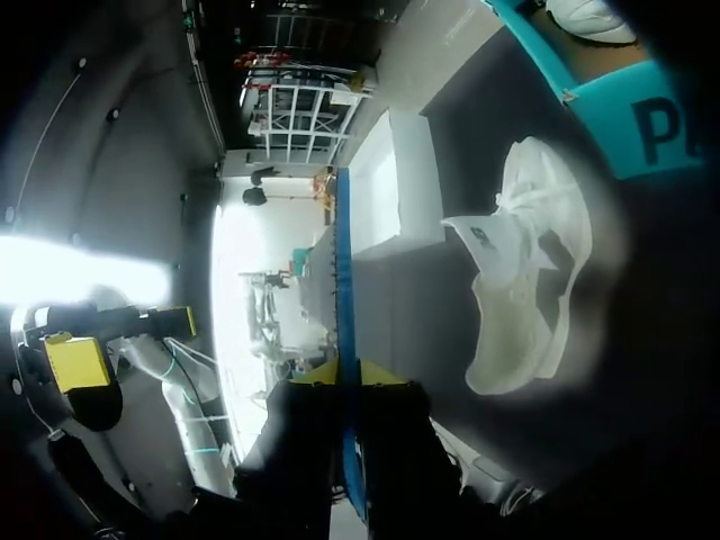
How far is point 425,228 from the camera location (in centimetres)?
40.8

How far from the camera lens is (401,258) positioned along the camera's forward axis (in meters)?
0.594

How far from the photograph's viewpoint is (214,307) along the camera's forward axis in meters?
4.001

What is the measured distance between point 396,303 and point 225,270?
4.361m

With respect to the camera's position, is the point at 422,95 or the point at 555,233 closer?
the point at 555,233

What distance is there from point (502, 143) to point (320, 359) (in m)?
3.981

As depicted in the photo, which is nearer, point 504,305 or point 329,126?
point 504,305

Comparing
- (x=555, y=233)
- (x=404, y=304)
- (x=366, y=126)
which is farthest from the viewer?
(x=366, y=126)

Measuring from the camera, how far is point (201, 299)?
3.922m

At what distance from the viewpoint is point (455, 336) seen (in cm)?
39.1

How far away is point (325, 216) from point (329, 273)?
3.408 m

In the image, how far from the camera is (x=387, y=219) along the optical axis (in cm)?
63.6

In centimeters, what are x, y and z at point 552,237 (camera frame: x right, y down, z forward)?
(19.2, -3.2, 16.5)

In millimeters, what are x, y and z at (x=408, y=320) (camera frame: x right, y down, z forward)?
(137, 118, 558)

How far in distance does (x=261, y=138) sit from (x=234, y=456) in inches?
272.88

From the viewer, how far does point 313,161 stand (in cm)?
459.5

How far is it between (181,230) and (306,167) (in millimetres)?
2927

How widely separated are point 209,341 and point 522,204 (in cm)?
496.0

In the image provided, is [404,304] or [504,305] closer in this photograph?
[504,305]

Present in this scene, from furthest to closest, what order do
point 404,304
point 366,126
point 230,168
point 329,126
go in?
point 230,168, point 329,126, point 366,126, point 404,304

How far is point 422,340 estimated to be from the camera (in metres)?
0.496

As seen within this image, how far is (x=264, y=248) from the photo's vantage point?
4.358 m

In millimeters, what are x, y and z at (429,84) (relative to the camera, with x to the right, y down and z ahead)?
(656, -1596, 1489)
